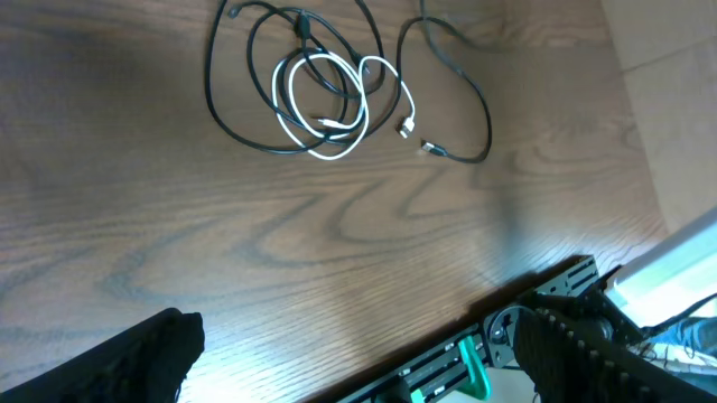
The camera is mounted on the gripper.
Please say distance from gripper finger tip until the small plug seen at (434, 149). (Unit: centimeters) -> 43.1
